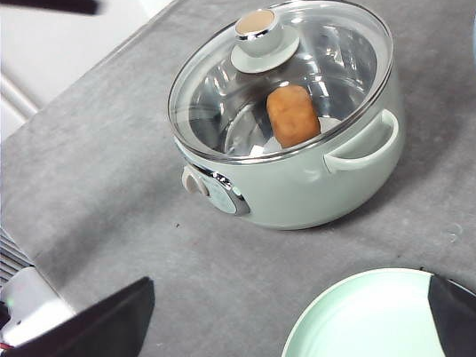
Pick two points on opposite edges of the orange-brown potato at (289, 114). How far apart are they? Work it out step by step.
Actual span ≈ 5.0 cm
Opposite edges: (270, 121), (314, 107)
Span in the image = √((314 - 270)² + (121 - 107)²) = 46 px
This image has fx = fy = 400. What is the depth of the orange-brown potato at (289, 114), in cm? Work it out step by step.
Depth = focal length · actual span / span in the image = 400 · 5.0 / 46 = 43.5 cm
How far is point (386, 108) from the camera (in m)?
0.37
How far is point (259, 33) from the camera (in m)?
0.36
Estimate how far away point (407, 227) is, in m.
0.42
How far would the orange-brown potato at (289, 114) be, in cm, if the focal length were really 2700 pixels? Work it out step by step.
Depth = focal length · actual span / span in the image = 2700 · 5.0 / 46 = 293.5 cm
